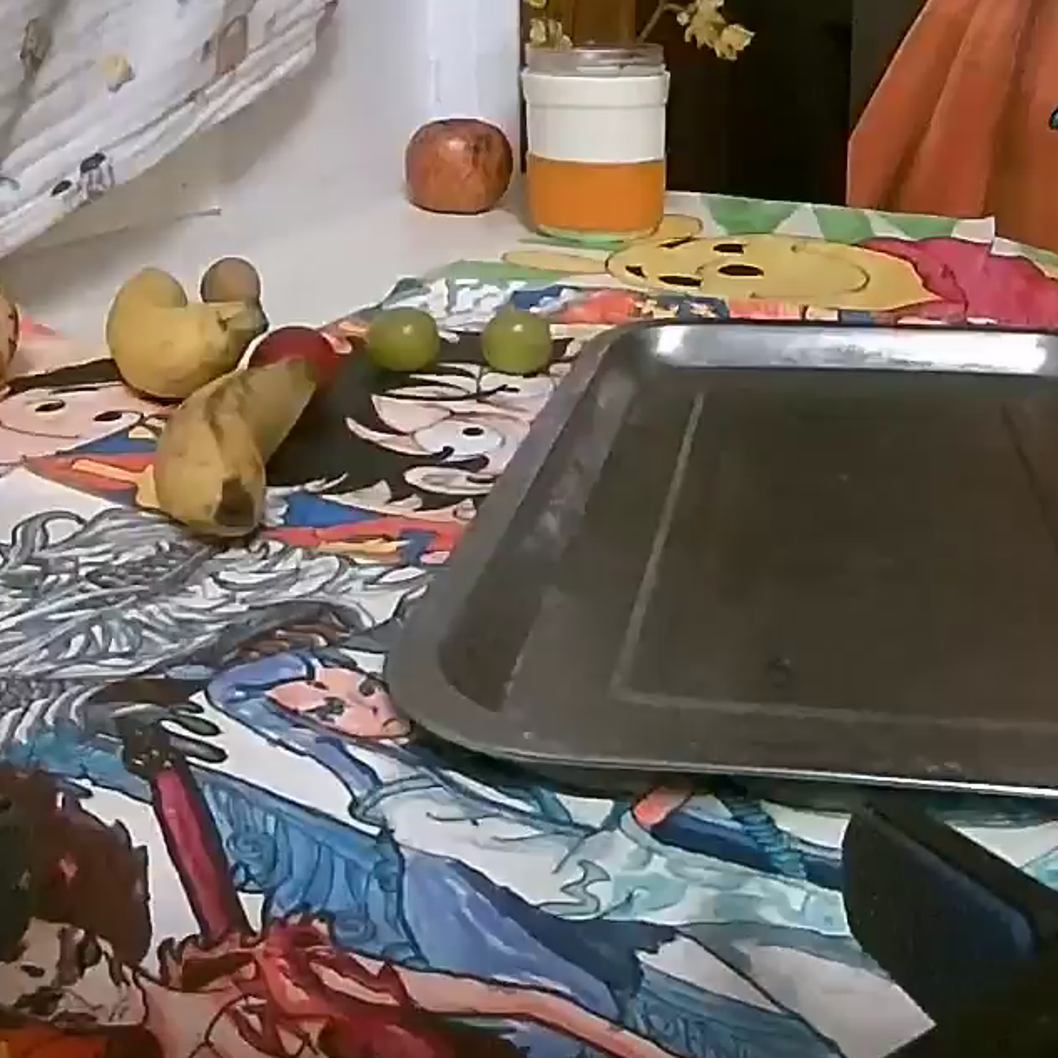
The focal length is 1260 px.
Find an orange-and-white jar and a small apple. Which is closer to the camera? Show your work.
Orange-and-white jar: at (594, 106), depth ≈ 64.8 cm
Small apple: at (455, 166), depth ≈ 73.1 cm
Compare the depths: 64.8 < 73.1
Answer: orange-and-white jar
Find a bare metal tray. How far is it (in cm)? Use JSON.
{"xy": [883, 557], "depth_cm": 30.9}
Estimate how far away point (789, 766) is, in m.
0.217
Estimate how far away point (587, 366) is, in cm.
42.8
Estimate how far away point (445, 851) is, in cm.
20.8
